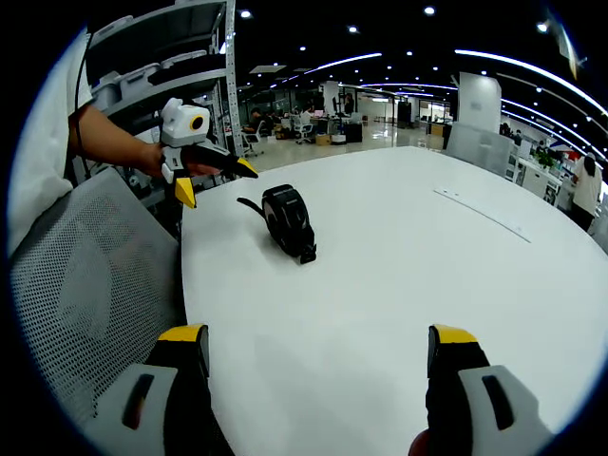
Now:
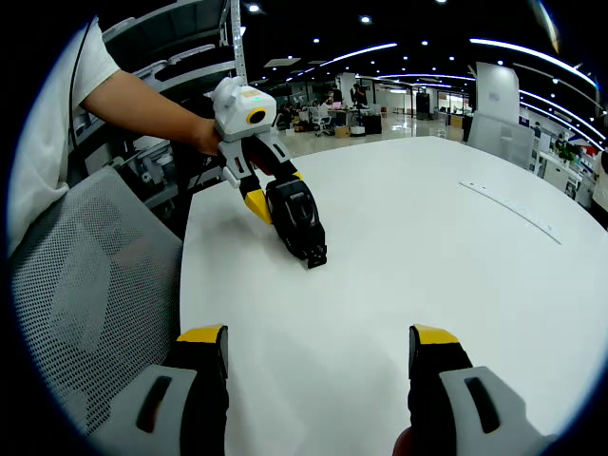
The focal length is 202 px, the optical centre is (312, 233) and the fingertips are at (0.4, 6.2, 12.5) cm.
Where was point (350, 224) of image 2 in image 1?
[335, 228]
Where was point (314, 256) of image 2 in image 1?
[306, 254]
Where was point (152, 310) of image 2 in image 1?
[154, 306]
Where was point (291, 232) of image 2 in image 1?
[286, 233]
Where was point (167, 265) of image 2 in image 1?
[166, 264]
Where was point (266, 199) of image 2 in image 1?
[263, 204]
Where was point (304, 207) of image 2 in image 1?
[298, 212]
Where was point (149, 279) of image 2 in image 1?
[150, 277]
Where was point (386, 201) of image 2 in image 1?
[366, 208]
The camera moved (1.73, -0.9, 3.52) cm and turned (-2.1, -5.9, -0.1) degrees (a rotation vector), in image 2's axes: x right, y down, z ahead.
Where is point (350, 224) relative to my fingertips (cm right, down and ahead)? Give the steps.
Match in image 1: (335, 228)
Lens distortion: small
Corrected for the turn = (335, 228) rotated by (2.1, 5.9, 0.1) degrees = (356, 220)
Shift in x = 356 - 350 = 6 px, too small to triangulate
Estimated depth ≈ 28.9 cm
Right of the camera = (x - centre x) * depth / focal length = (350 - 312) * 28.9 / 202 = 5.4 cm
Down from the camera = (y - centre y) * depth / focal length = (224 - 233) * 28.9 / 202 = -1.3 cm
Offset = (right, down, depth) - fingertips = (5.4, -1.3, 28.9) - (0.4, 6.2, 12.5) = (5.0, -7.5, 16.4) cm
Between the fingers? no
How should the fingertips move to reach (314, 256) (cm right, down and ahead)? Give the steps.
Match in image 1: (306, 254)
Lens distortion: small
Corrected for the turn = (306, 254) rotated by (2.1, 5.9, 0.1) degrees = (327, 247)
Shift in x = 327 - 314 = 13 px
Pixels from centre = 327 - 312 = 15 px
Depth = (focal length * move right - pixels from centre * move ahead) / shift = (202 * 1.73 - 15 * 3.52) / 13 = (349.46 - 52.8) / 13 = 296.66 / 13 = 22.8 cm
Right of the camera = (x - centre x) * depth / focal length = (314 - 312) * 22.8 / 202 = 0.2 cm
Down from the camera = (y - centre y) * depth / focal length = (256 - 233) * 22.8 / 202 = 2.6 cm
Offset = (right, down, depth) - fingertips = (0.2, 2.6, 22.8) - (0.4, 6.2, 12.5) = (-0.2, -3.6, 10.3) cm
Between the fingers? no
